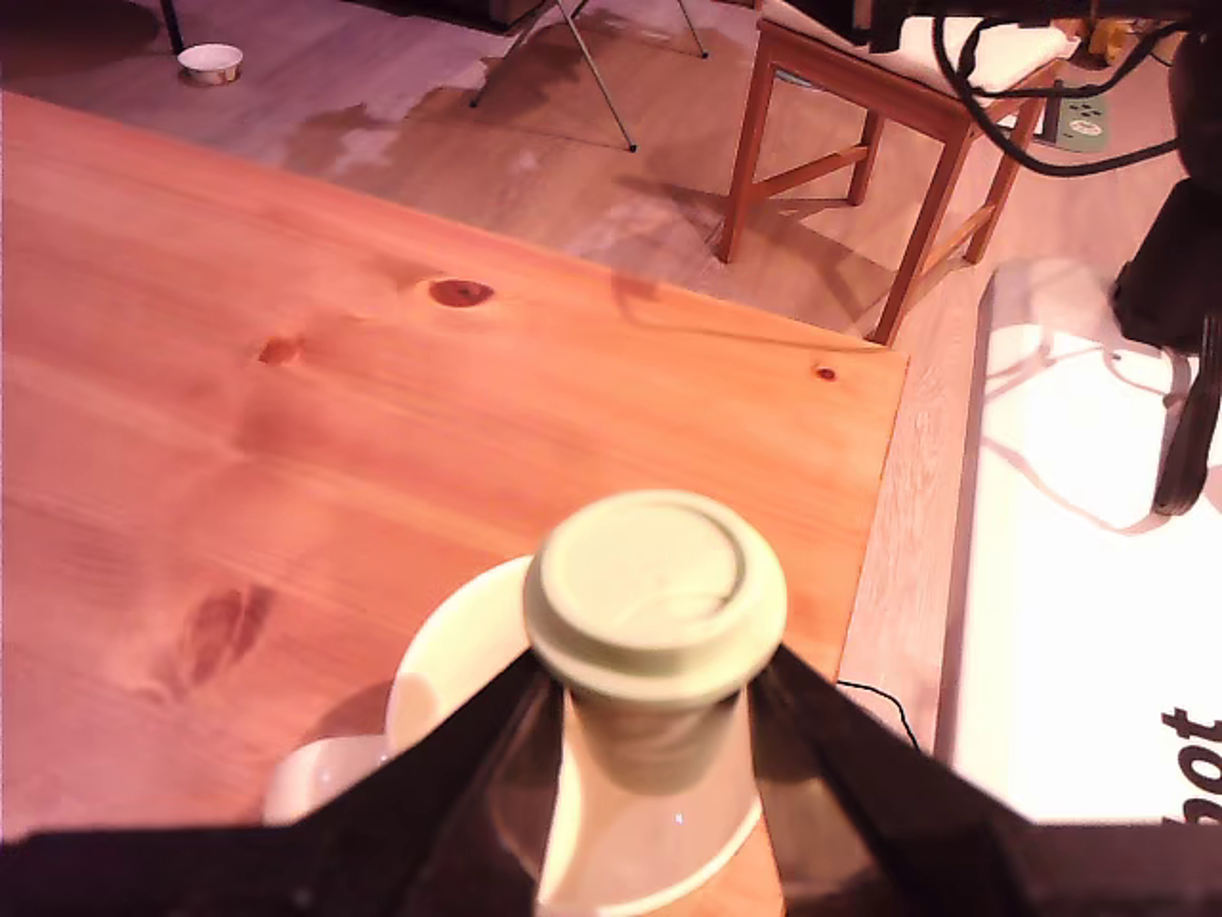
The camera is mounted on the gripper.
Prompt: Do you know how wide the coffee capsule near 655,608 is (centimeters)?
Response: 3.2 centimeters.

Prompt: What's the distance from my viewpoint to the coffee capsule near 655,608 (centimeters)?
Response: 11.1 centimeters.

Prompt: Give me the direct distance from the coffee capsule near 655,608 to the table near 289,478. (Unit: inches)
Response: 9.6 inches.

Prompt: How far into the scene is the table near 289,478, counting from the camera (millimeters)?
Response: 319 millimeters.

